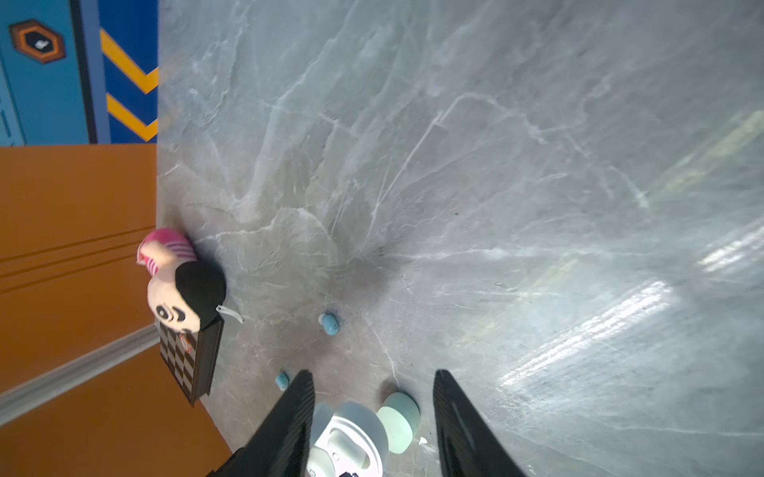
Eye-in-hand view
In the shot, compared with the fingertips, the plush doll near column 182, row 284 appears higher.
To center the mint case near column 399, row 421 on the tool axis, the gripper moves 27 mm to the right and 183 mm down.
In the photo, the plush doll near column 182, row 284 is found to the left of the gripper.
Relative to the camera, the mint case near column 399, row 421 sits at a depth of 258 mm.
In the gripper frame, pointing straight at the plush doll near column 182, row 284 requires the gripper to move down.
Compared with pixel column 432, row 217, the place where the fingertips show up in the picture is lower.
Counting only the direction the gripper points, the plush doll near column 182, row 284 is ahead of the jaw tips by 251 mm.
